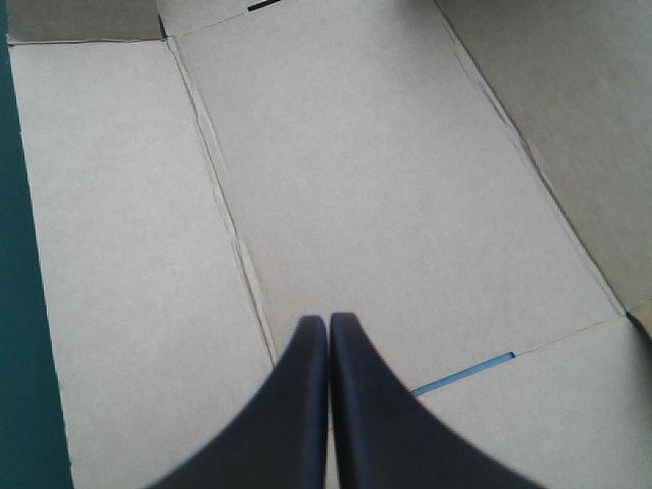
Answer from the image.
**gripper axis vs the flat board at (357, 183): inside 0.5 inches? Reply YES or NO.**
NO.

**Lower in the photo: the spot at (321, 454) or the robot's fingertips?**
The spot at (321, 454).

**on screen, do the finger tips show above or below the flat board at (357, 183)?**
Below.

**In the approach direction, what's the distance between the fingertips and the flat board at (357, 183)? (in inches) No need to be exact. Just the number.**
8

